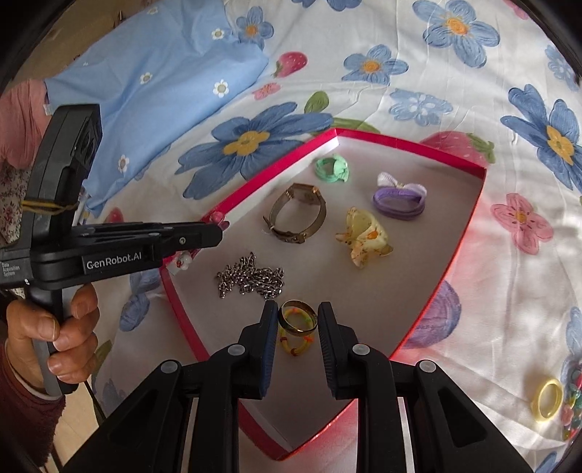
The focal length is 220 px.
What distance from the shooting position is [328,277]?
0.551 feet

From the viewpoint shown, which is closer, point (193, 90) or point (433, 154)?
point (433, 154)

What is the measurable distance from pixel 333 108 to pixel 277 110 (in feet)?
0.393

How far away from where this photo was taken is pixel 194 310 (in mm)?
181

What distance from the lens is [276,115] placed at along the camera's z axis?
379 millimetres

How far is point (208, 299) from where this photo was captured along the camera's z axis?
18.5cm

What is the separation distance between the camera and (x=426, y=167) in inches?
8.28

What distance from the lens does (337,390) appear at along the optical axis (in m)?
0.063

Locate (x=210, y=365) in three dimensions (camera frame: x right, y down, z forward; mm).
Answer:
(-29, 39, 65)

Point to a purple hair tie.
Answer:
[398,200]

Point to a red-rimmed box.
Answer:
[465,226]

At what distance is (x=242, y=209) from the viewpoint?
24.5 centimetres

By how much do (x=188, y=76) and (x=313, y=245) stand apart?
1.974 ft

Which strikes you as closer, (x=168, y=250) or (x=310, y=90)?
(x=168, y=250)

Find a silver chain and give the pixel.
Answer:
(251,278)

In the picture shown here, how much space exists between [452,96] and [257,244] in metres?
0.429

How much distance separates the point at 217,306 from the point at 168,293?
0.045m

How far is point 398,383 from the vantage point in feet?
0.200

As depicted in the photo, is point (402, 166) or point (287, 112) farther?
point (287, 112)

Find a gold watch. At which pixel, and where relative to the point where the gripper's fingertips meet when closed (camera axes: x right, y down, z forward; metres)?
[297,213], offset (0.001, -0.072, 0.093)

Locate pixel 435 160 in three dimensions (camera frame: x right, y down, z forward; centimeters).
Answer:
(15.7, -9.9, 20.1)

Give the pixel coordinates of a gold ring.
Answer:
[297, 316]

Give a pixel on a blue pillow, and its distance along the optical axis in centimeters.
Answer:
(156, 80), 43.9 centimeters
